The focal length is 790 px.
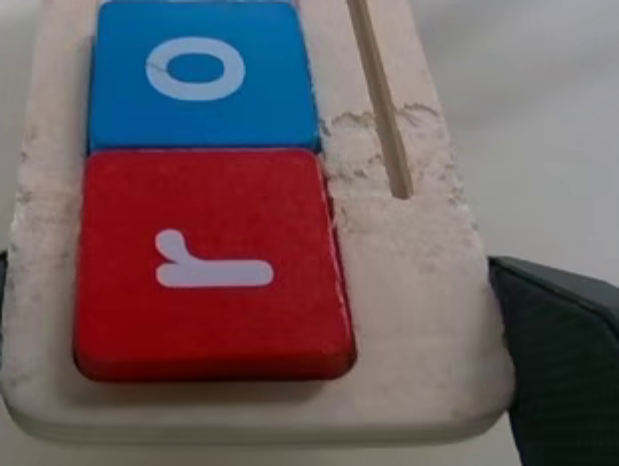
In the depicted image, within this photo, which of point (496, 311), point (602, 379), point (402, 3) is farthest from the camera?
point (402, 3)

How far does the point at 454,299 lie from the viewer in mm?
99

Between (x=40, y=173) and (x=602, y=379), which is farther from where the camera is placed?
(x=40, y=173)

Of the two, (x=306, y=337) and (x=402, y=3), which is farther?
(x=402, y=3)

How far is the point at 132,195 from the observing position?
95mm

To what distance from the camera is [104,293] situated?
0.086 meters

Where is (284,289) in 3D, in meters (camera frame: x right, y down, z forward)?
(-0.003, 0.006, 0.091)

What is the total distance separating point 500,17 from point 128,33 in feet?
0.428

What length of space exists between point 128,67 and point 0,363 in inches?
1.85

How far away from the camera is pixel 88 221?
92 millimetres

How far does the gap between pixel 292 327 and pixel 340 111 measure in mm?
41

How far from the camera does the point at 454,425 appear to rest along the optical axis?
89mm

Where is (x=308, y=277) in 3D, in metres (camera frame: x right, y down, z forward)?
(0.000, 0.005, 0.092)

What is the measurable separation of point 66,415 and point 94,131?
0.038m

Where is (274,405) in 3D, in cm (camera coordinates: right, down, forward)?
(-0.4, 1.9, 8.7)

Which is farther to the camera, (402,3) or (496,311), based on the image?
(402,3)

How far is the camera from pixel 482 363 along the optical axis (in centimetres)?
9.4

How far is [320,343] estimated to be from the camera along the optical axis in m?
0.087

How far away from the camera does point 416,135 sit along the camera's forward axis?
0.115 m

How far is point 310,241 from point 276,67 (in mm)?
31

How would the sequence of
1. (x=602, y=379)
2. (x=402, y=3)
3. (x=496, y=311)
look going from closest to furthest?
(x=602, y=379), (x=496, y=311), (x=402, y=3)

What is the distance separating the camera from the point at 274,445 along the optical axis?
88 mm
